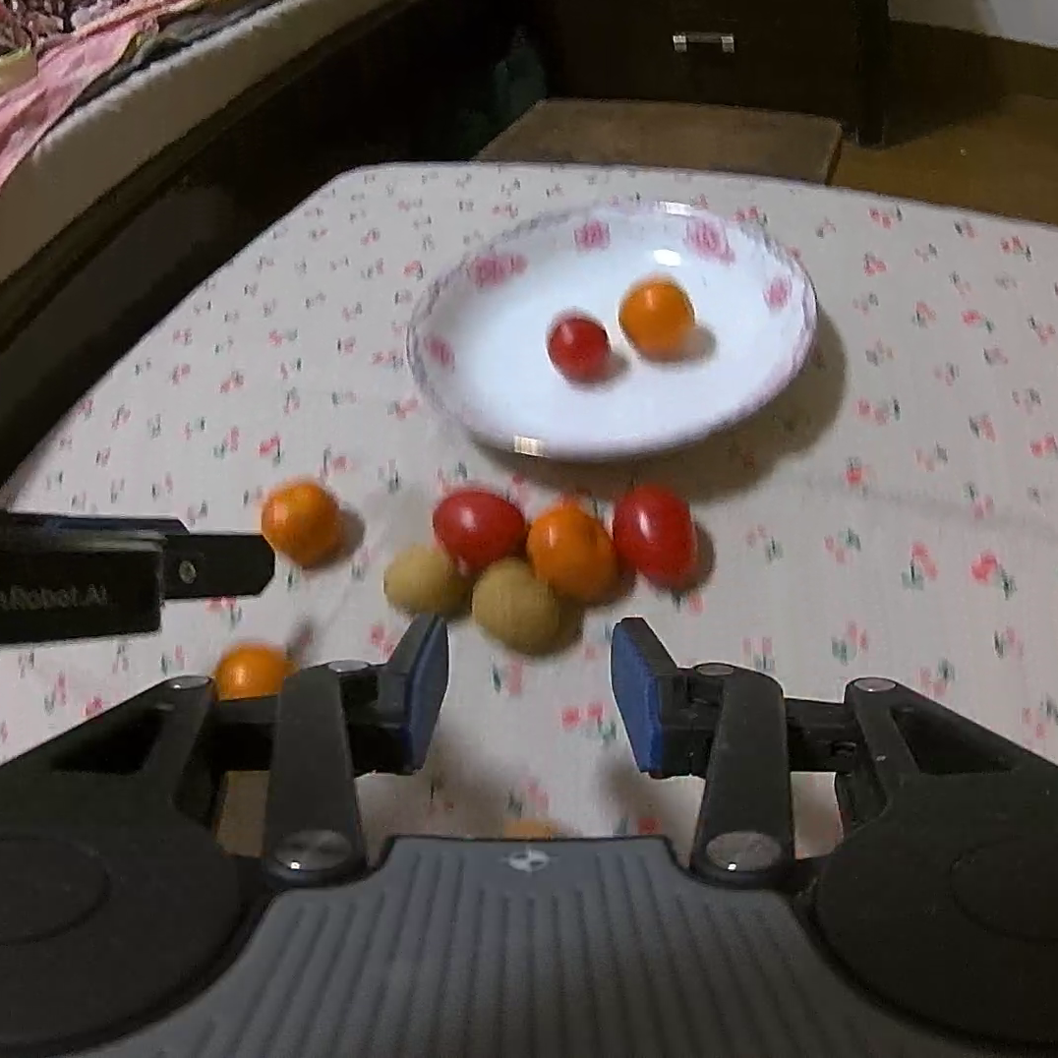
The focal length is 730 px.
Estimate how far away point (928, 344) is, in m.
0.316
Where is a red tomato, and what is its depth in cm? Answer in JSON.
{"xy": [577, 348], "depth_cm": 32.3}
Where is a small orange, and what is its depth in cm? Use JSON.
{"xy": [656, 317], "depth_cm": 32.1}
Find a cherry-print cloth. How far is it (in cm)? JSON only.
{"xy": [964, 518], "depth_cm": 25.1}
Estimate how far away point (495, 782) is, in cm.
22.6
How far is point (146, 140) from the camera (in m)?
0.472
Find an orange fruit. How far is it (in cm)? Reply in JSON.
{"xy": [572, 550], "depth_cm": 25.2}
